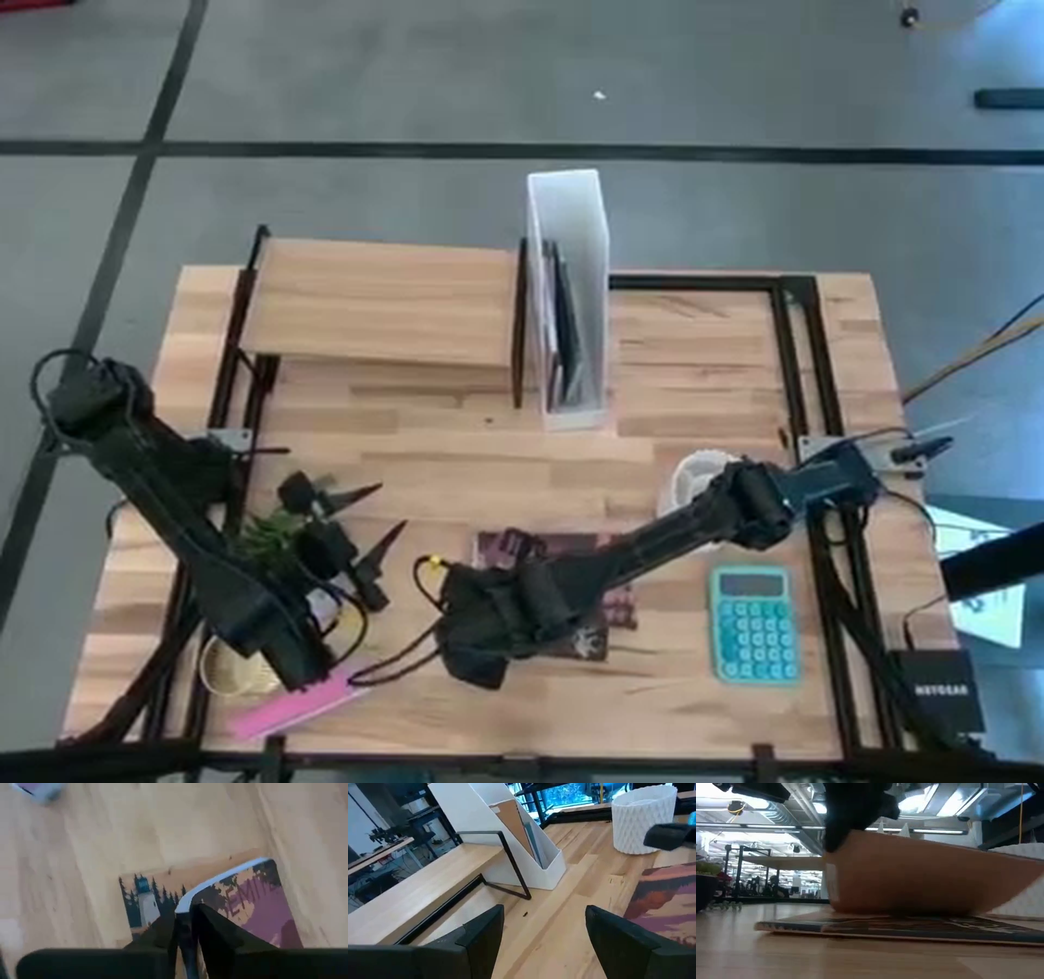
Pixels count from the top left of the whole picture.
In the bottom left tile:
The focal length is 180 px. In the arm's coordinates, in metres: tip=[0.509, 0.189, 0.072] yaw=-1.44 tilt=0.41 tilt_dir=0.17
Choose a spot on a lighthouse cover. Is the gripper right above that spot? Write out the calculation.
Lighthouse cover: pixel (142, 906)
Going straight down, the gripper lands at: (190, 910)
Gap right in the picture ≈ -0.044 m
Gap up in the picture ≈ -0.003 m
Picture right, in the arm's axes = (cos(yaw), sin(yaw)) = (cos(-1.44), sin(-1.44)) = (0.130, -0.991)
Picture up, in the arm's axes = (-sin(yaw), cos(yaw)) = (0.991, 0.130)
Move = gap right * picture right + gap up * picture up = -0.044 * (0.130, -0.991) + (-0.003) * (0.991, 0.130) = (-0.009, 0.043) m
Target = tip + move = (0.509, 0.189) + (-0.009, 0.043) = (0.500, 0.232) m
Length of the move = sqrt((-0.009)^2 + 0.043^2) = 0.044 m
Lined up (within 0.02 m)? 0.044 >= 0.02, so no
